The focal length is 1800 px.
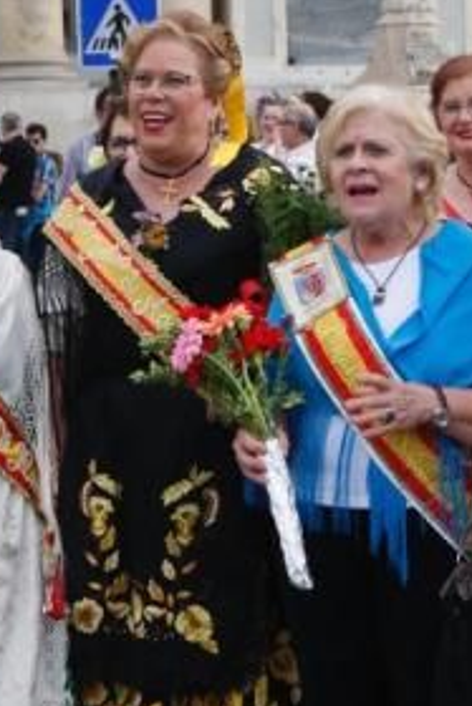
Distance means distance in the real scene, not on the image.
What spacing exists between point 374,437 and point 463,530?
0.27m

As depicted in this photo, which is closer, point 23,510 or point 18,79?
point 23,510

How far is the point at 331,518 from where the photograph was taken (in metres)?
3.81

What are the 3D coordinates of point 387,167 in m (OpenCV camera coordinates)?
(0.31, -0.38, 3.68)

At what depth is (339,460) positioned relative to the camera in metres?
3.78

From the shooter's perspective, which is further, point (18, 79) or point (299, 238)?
point (18, 79)

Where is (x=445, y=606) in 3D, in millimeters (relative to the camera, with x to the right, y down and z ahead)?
(430, 517, 3727)

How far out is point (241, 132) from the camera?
446 centimetres

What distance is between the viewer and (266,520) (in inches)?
162

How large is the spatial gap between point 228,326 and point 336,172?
40 centimetres

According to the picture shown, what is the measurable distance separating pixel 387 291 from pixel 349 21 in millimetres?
18438

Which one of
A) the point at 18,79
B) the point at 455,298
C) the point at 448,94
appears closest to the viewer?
the point at 455,298

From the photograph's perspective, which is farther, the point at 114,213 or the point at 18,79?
the point at 18,79

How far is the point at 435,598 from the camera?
12.3ft

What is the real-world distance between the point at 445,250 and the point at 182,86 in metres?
0.75

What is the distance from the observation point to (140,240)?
4.07m

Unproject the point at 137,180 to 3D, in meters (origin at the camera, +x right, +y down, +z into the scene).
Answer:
(-0.23, -0.40, 4.21)

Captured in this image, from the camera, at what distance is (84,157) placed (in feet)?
36.3

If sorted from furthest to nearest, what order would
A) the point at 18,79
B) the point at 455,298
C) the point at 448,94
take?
1. the point at 18,79
2. the point at 448,94
3. the point at 455,298

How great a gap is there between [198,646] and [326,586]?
416 mm

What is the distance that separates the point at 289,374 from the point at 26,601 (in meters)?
0.83

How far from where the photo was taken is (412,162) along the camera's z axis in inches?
146

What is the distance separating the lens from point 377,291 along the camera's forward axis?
3735 mm
